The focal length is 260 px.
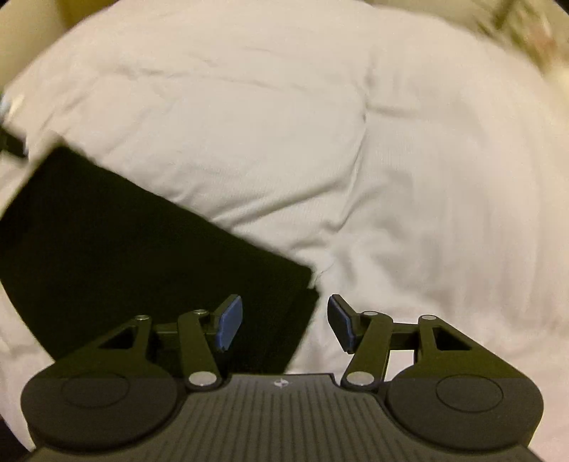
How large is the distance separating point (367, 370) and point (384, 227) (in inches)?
9.66

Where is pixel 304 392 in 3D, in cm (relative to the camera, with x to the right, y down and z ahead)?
(0.5, 3.5, 5.4)

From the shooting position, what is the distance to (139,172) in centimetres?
31.9

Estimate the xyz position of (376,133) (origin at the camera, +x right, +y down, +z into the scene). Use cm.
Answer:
(13.8, -15.8, 34.7)

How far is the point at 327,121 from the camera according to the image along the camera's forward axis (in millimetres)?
371

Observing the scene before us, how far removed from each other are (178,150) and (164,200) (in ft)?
0.30

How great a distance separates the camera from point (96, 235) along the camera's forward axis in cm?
26.1

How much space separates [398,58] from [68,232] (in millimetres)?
664

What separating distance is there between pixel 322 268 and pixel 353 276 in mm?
36

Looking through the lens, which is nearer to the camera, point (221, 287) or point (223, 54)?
point (221, 287)

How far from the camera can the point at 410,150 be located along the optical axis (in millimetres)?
312

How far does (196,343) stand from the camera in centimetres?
7.4

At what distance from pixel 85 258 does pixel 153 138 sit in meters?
0.20

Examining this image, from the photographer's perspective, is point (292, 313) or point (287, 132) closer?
point (292, 313)

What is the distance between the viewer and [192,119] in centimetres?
35.9

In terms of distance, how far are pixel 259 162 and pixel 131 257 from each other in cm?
19.9

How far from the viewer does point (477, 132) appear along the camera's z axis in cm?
28.6

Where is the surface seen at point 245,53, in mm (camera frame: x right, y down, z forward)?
(-77, -383, 436)

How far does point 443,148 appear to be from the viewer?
295 millimetres

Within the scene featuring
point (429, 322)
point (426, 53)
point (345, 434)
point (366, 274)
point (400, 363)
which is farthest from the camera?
point (426, 53)

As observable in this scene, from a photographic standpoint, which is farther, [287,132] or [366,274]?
[287,132]

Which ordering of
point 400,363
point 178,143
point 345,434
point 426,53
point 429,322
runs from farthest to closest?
point 426,53 > point 178,143 > point 400,363 > point 429,322 > point 345,434

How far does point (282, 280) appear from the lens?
0.27 m
